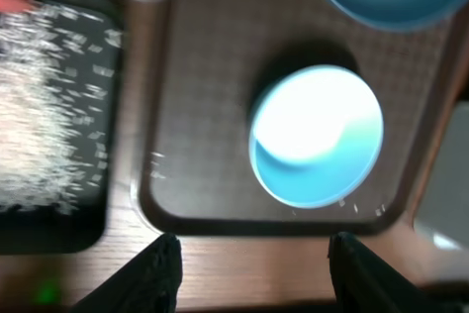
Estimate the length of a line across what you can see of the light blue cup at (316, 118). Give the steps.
True size ≈ 12.0 cm
Edge pixels: (316, 65), (316, 207)
Size in pixels = 207 - 65 = 142 px
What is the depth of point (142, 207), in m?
0.281
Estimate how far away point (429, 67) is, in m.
0.334
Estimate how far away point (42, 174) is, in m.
0.250
